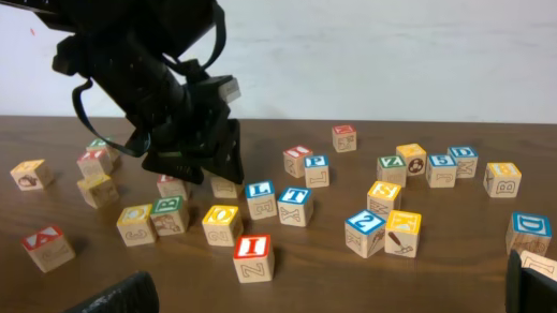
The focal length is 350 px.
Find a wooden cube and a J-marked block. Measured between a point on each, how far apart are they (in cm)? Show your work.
Wooden cube: pixel (47, 247), depth ~ 33.0 cm
J-marked block: pixel (365, 226), depth ~ 32.4 cm
Difference across the image ~ 30.3 cm
Depth difference = 33.0 - 32.4 = 0.6 cm
Distance = sqrt(difference across the image**2 + depth difference**2) = sqrt(30.3**2 + 0.6**2) = 30.3 cm
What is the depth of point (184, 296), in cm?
30.6
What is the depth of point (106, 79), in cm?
27.7
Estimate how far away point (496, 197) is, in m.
0.41
